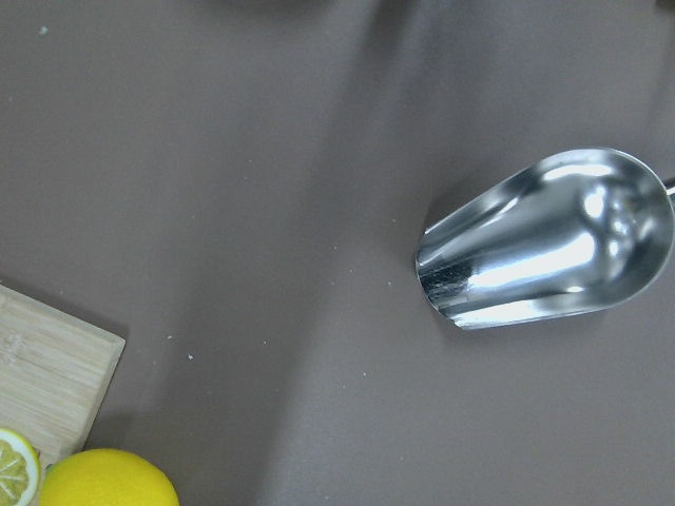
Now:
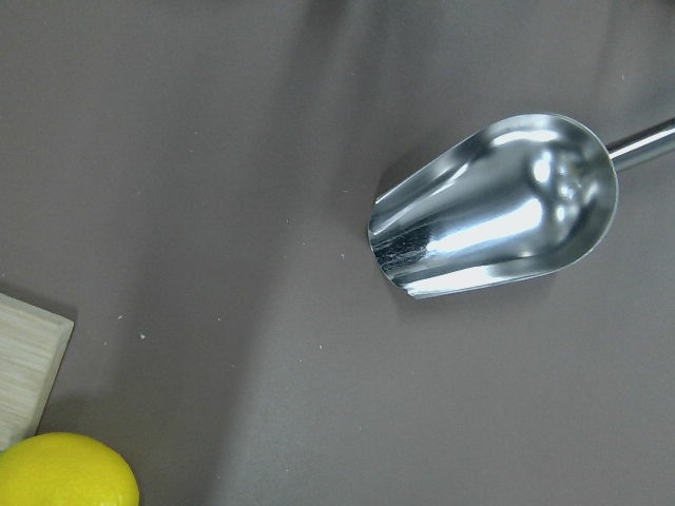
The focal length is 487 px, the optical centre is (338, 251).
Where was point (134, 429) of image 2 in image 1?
[178, 448]
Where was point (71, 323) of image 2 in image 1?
[122, 341]
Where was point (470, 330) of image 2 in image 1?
[517, 364]
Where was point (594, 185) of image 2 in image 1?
[650, 220]
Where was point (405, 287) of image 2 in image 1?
[452, 317]
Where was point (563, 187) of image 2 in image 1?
[617, 221]
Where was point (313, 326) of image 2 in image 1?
[358, 353]
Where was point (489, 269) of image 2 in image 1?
[538, 303]
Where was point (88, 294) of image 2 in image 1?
[140, 313]
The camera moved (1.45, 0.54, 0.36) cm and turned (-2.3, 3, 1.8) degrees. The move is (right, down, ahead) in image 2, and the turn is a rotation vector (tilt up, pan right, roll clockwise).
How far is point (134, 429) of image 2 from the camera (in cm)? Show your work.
In image 1: (178, 448)
Lens distortion: small
With the camera's turn undone = (178, 448) rotated by (2.3, -3, -1.8) degrees = (158, 434)
Parallax in x = 158 − 134 = 24 px
Pixels from centre = 158 − 338 = -180 px
Depth = (focal length × move right − pixels from centre × move ahead) / parallax = (487 × 1.45 − (-180) × 0.36) / 24 = (706.15 − (-64.8)) / 24 = 770.95 / 24 = 32.1 cm
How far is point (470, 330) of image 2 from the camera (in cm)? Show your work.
In image 1: (517, 364)
Lens distortion: small
With the camera's turn undone = (517, 364) rotated by (2.3, -3, -1.8) degrees = (490, 337)
Parallax in x = 490 − 470 = 20 px
Pixels from centre = 490 − 338 = 152 px
Depth = (focal length × move right − pixels from centre × move ahead) / parallax = (487 × 1.45 − 152 × 0.36) / 20 = (706.15 − 54.72) / 20 = 651.43 / 20 = 32.6 cm
